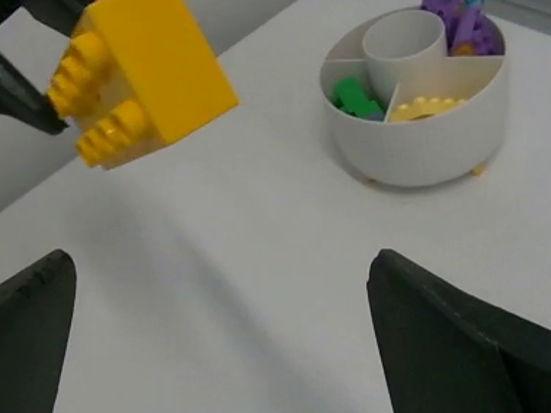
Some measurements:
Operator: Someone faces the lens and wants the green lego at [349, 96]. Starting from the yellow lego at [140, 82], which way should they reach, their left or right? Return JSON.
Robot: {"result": "left"}
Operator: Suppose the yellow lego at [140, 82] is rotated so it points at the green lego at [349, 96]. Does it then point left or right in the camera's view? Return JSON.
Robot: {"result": "right"}
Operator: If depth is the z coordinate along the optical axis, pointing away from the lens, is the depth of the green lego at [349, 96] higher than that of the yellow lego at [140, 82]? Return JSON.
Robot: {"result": "yes"}
